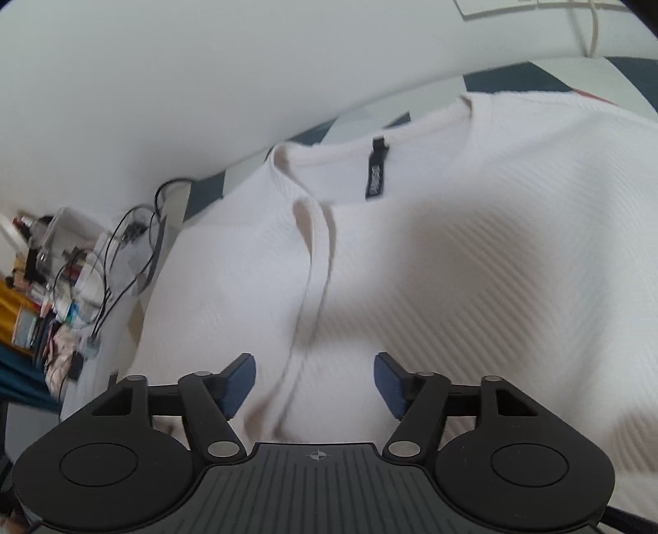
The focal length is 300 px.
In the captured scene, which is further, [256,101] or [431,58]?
[256,101]

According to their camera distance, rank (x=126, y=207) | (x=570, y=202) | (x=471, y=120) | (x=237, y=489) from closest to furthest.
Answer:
(x=237, y=489)
(x=570, y=202)
(x=471, y=120)
(x=126, y=207)

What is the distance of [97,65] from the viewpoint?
0.978ft

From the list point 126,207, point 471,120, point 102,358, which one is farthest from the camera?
point 126,207

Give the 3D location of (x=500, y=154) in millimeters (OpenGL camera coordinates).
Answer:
(144, 103, -193)

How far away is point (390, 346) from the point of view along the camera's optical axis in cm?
19.2

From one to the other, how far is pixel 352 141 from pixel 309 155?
0.183 feet

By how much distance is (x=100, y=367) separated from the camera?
17.29 inches

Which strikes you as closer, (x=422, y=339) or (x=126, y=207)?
(x=422, y=339)

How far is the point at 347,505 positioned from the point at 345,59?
0.396m

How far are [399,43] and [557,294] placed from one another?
0.978 feet

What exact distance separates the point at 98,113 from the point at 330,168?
456 mm

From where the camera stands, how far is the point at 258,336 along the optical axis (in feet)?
0.859

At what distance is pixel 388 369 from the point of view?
0.113m

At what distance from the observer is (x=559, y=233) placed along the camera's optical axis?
0.150 m

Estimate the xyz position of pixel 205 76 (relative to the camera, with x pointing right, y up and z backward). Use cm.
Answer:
(-16.0, 30.3, -34.9)

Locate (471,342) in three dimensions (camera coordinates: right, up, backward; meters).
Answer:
(0.090, -0.033, -0.162)

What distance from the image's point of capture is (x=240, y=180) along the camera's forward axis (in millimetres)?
422

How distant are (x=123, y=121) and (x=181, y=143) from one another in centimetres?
12.3

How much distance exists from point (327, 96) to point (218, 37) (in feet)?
0.555

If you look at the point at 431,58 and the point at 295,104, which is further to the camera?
the point at 295,104

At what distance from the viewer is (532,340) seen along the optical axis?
5.52 inches

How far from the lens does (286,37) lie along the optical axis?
27.7cm
